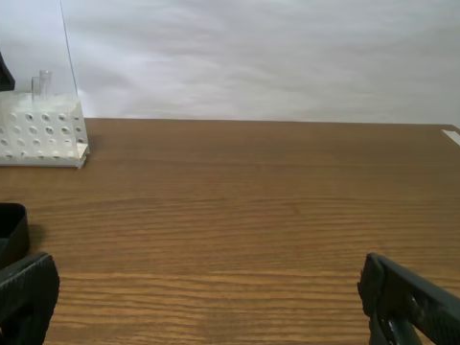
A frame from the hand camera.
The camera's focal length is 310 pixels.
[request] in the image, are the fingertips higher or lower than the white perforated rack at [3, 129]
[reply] lower
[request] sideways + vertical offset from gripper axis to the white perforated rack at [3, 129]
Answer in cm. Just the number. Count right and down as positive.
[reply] (-28.8, 7.4)
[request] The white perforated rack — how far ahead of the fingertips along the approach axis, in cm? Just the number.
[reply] 32.9
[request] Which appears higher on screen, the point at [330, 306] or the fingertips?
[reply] the fingertips
